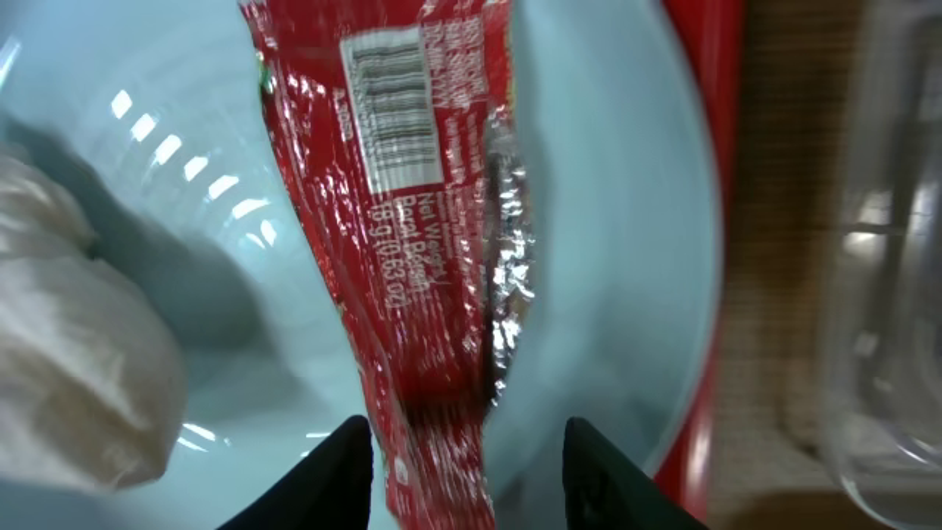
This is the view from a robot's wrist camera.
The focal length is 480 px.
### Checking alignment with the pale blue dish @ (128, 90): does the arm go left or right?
left

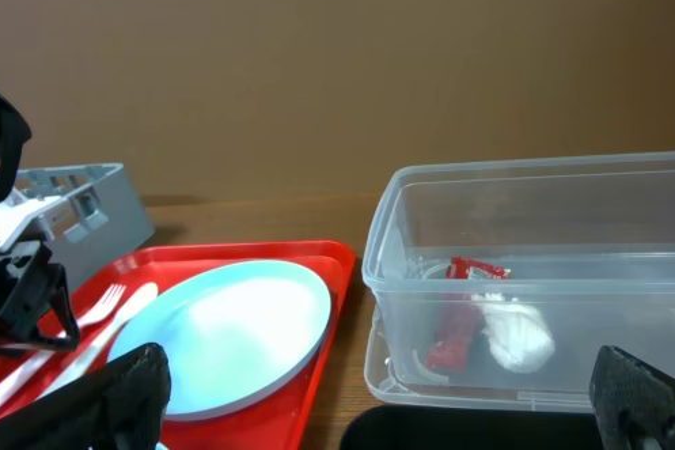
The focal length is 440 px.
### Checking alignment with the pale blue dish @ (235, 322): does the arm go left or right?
left

